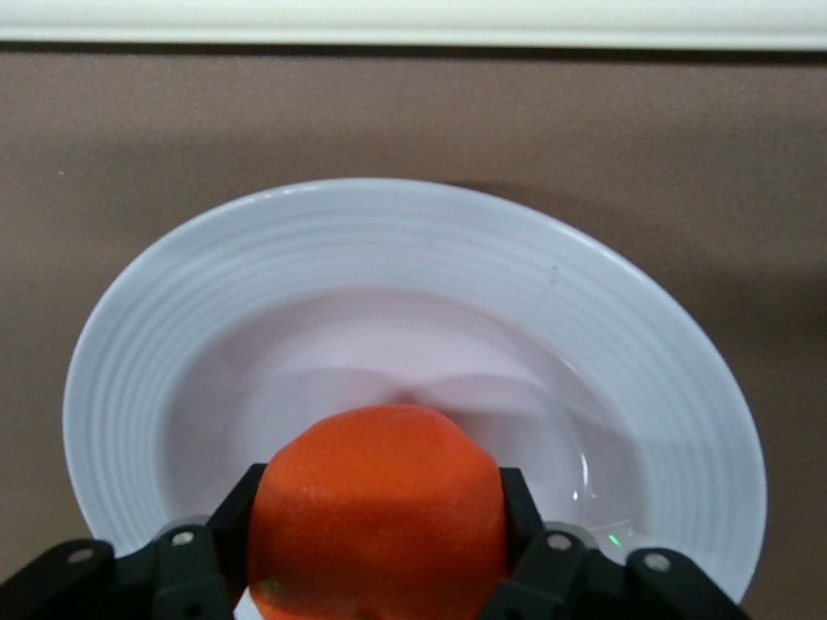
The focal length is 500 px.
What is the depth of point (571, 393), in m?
0.148
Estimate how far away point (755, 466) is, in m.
0.131
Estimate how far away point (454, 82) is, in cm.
13.3
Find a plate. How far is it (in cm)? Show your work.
Location: (305, 302)
Edge pixels: (74, 352), (746, 403)
Apparent size = sqrt((746 - 74)**2 + (403 - 352)**2) = 674 px
Real size ~ 18.9 cm
Depth = focal length * real size / apparent size = 500 * 18.9 / 674 = 14.0 cm
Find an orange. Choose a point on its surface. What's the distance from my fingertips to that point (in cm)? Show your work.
Where the fingertips would meet: at (386, 504), depth ~ 16.4 cm
Orange: at (377, 522), depth ~ 11.2 cm
Forward = object depth - fingertip depth = 11.2 - 16.4 = -5.2 cm
Right of the fingertips ~ 0.1 cm
Down from the fingertips ~ -1.6 cm
Straight-line distance = sqrt(forward**2 + right**2 + down**2) = sqrt((-5.2)**2 + 0.1**2 + (-1.6)**2) = 5.4 cm
